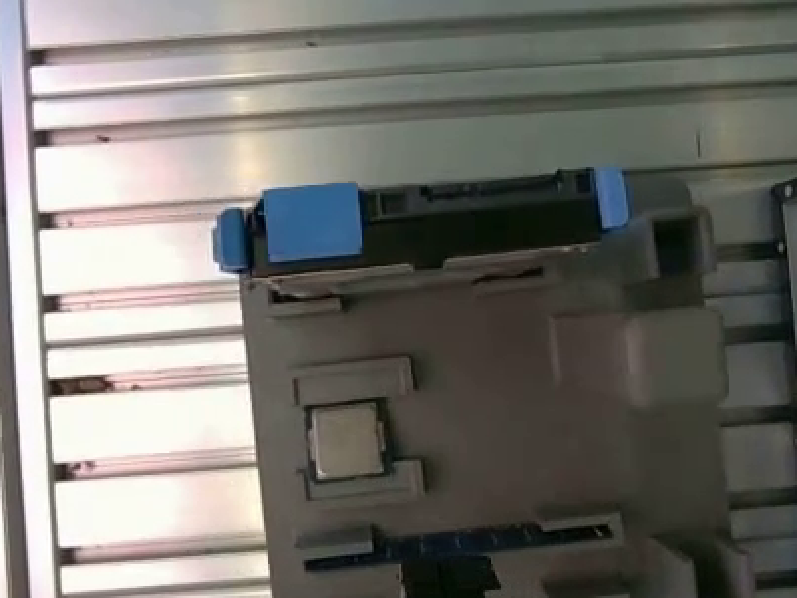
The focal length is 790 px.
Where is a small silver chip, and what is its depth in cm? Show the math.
Position in the image: (344, 436)
Edges: (342, 405), (351, 478)
Apparent size = √((351 − 342)² + (478 − 405)²) = 74 px
Actual size ≈ 3.3 cm
Depth = focal length × actual size / apparent size = 790 × 3.3 / 74 = 35.2 cm
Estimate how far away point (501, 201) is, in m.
0.22
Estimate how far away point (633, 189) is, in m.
0.38
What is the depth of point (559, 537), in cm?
34.9
